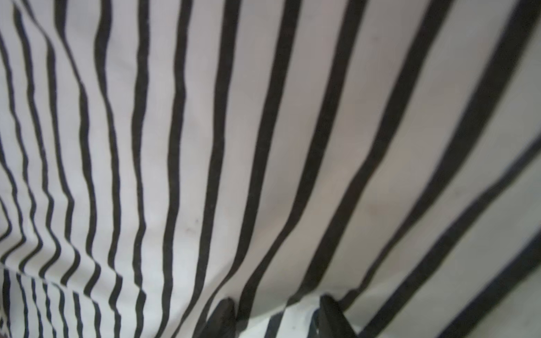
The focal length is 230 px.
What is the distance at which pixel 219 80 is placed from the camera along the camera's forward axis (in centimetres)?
8.3

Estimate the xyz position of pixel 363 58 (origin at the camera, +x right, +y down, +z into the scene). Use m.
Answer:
(0.027, -0.029, 0.066)

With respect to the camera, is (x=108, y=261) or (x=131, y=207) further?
(x=108, y=261)

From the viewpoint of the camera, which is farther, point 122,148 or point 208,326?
point 122,148

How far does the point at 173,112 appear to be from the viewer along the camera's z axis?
0.305 ft

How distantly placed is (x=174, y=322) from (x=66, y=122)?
112 millimetres

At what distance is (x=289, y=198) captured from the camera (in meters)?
0.088

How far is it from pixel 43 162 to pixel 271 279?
135 millimetres

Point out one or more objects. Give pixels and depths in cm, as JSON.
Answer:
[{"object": "striped cloth", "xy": [232, 115], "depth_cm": 8.6}]

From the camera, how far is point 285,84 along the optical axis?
7.6 centimetres

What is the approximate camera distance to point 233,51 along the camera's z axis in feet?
0.258

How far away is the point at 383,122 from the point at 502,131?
2.9cm

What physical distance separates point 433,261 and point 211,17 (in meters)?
0.104

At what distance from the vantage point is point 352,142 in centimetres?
7.4

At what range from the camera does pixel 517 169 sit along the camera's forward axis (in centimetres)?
6.0

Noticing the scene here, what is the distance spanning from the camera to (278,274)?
9.8 centimetres

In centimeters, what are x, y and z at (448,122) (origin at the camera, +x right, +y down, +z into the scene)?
(4.9, -1.2, 6.3)

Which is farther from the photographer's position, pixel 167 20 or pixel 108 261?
pixel 108 261
